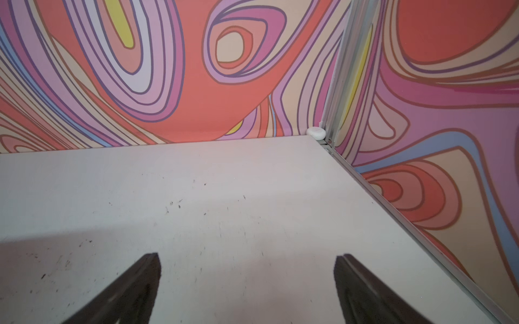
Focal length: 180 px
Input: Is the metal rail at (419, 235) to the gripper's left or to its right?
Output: Right for the metal rail at (419, 235).
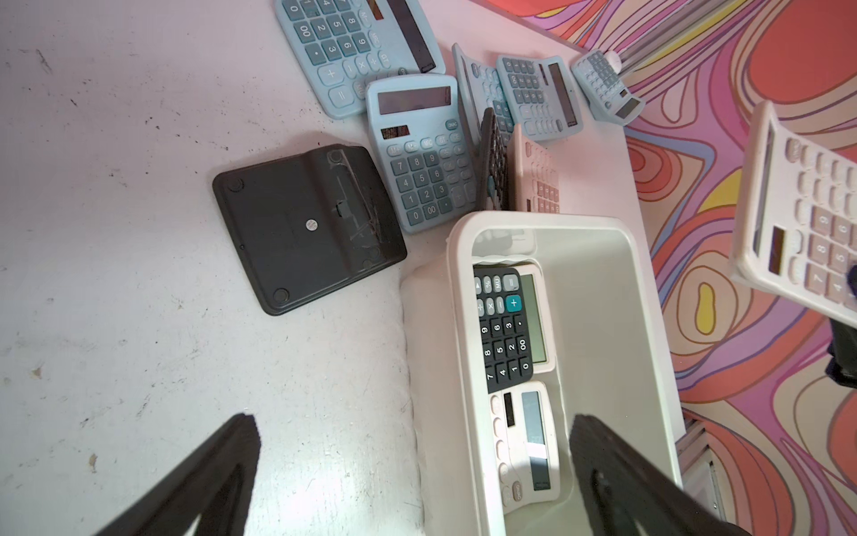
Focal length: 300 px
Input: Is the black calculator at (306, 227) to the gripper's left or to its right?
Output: Left for the black calculator at (306, 227).
